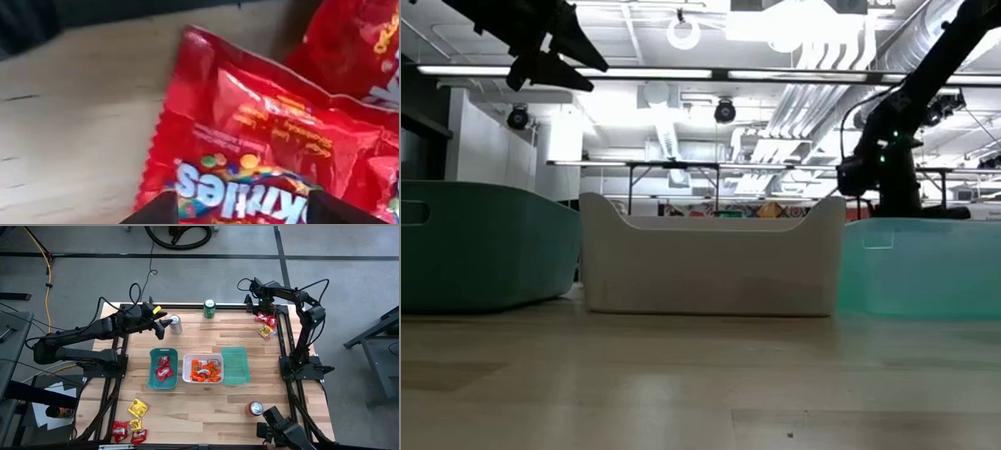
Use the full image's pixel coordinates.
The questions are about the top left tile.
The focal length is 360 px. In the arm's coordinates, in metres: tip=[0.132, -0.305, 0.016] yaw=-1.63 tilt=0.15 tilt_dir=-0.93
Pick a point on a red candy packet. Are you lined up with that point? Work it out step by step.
Red candy packet: at (257, 184)
Going straight down, the gripper lands at: (243, 192)
Offset right in the image ≈ 0.005 m
Offset up in the image ≈ 0.002 m
Image right, in the arm's axes = (cos(yaw), sin(yaw)) = (cos(-1.63), sin(-1.63)) = (-0.059, -0.998)
Image up, in the arm's axes = (-sin(yaw), cos(yaw)) = (0.998, -0.059)
Move = offset right × image right + offset up × image up = 0.005 × (-0.059, -0.998) + 0.002 × (0.998, -0.059) = (0.002, -0.005) m
Target = tip + move = (0.132, -0.305) + (0.002, -0.005) = (0.134, -0.310) m
Distance to move = √(0.002² + (-0.005)²) = 0.005 m
Lined up (within 0.02 m)? 0.005 < 0.02, so yes
